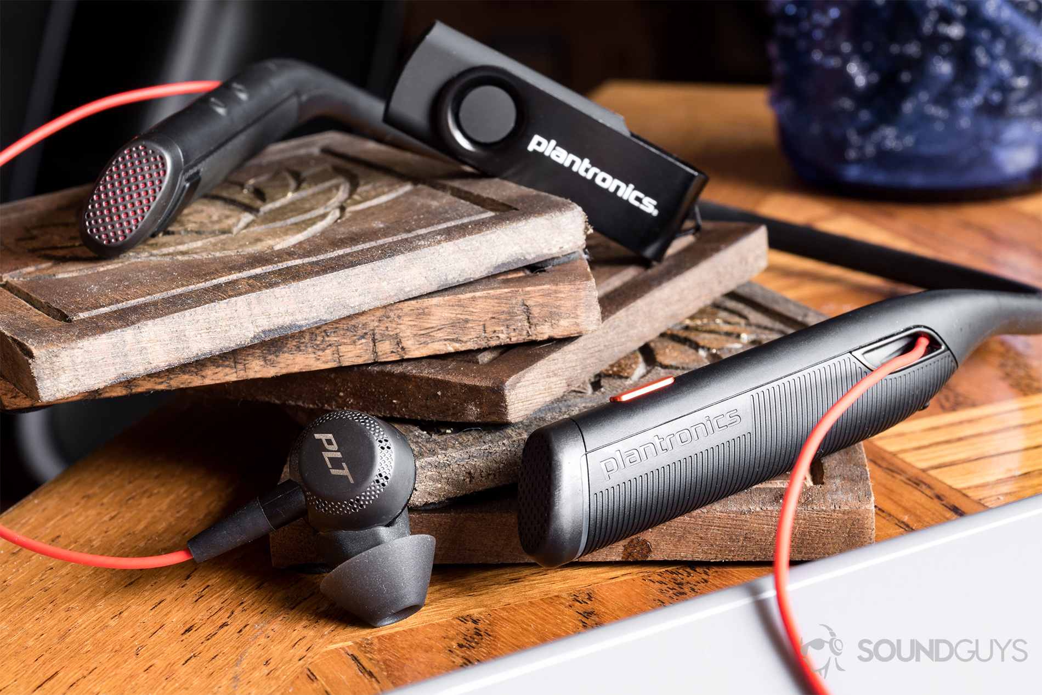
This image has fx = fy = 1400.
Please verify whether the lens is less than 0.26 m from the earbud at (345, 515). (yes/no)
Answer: Yes
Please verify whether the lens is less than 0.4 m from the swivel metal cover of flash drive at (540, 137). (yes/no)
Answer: Yes
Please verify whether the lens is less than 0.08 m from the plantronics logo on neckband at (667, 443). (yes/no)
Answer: No
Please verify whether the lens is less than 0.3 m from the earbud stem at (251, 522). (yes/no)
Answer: Yes
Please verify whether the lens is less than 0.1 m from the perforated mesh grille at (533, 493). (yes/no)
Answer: No
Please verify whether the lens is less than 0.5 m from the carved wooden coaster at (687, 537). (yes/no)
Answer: Yes
